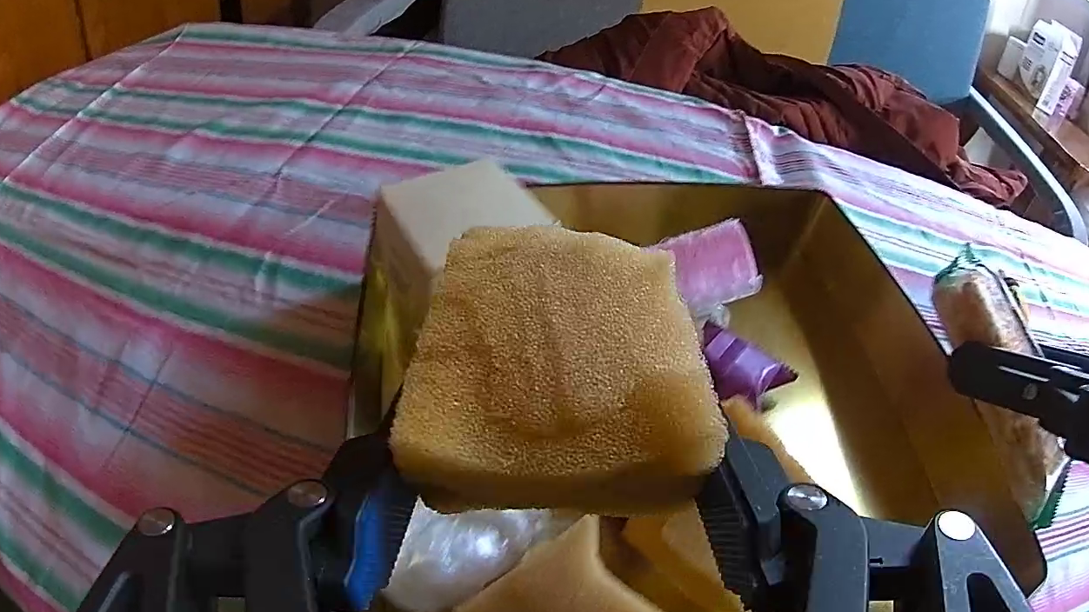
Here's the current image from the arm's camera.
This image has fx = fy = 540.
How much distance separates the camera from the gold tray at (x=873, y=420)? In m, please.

0.250 meters

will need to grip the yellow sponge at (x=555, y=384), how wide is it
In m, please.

0.054 meters

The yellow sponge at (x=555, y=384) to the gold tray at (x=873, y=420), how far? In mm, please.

250 millimeters

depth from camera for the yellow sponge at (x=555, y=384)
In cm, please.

9.0 centimeters

